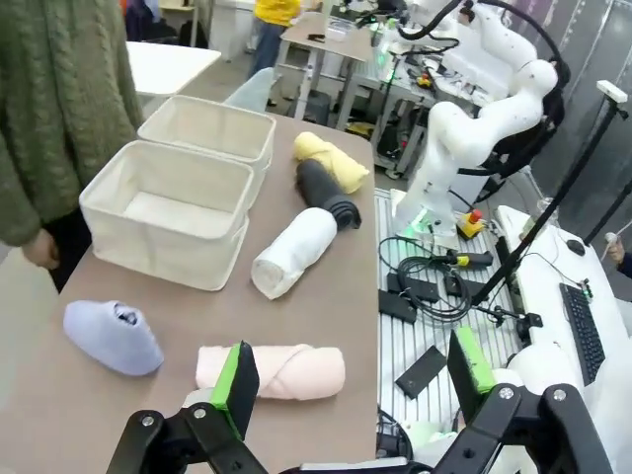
- point (317, 389) camera depth: 49.3 cm
- camera depth of point (588, 47): 224.2 cm
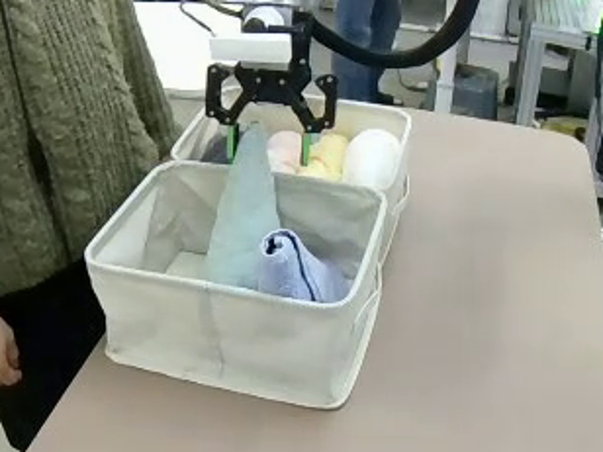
- point (100, 182) camera depth: 83.1 cm
- camera depth of point (298, 398): 71.1 cm
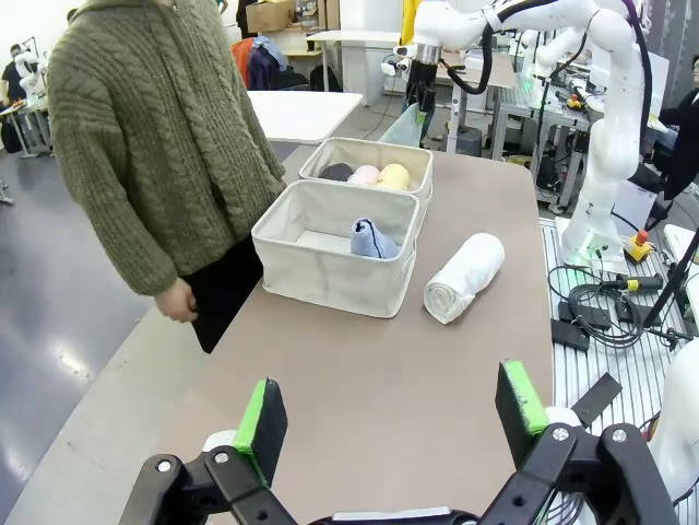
- point (344, 208) camera depth: 85.5 cm
- camera depth of point (380, 106): 422.2 cm
